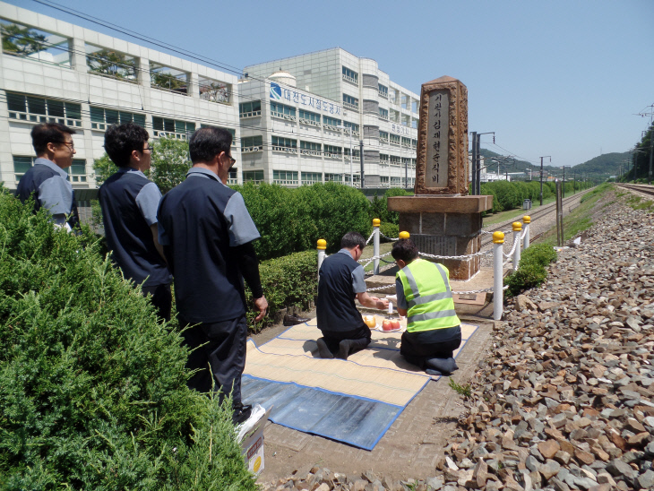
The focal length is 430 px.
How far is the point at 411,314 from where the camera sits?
4.61m

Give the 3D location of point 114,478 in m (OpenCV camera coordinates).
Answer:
(-0.64, 0.70, 1.29)

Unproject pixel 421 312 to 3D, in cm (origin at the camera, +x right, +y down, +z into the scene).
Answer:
(100, 71, 455)

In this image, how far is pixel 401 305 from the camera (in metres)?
4.71

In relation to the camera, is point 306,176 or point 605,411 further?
point 306,176

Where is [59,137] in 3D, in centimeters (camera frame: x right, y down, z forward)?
(-191, -77, 307)

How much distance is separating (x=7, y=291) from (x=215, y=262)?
1.19 meters

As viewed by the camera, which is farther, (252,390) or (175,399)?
(252,390)

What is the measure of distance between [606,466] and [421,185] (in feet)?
24.2

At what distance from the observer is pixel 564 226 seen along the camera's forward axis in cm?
2400

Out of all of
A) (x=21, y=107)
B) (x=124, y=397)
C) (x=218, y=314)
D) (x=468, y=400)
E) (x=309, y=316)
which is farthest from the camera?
(x=21, y=107)

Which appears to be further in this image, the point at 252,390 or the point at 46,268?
the point at 252,390

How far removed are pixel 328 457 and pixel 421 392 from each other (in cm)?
132

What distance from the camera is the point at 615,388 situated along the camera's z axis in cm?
327

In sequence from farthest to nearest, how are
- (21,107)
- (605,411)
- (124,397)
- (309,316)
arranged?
(21,107) → (309,316) → (605,411) → (124,397)

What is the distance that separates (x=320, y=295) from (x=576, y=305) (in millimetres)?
3432

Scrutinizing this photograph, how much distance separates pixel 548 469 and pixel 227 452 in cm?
204

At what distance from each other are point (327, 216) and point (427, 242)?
810cm

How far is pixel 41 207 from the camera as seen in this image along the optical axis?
1.73 meters

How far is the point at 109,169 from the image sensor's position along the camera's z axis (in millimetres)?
21797

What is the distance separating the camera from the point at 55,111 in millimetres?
25234

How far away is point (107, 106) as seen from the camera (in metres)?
27.7

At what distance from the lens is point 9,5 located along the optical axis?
22.5 metres
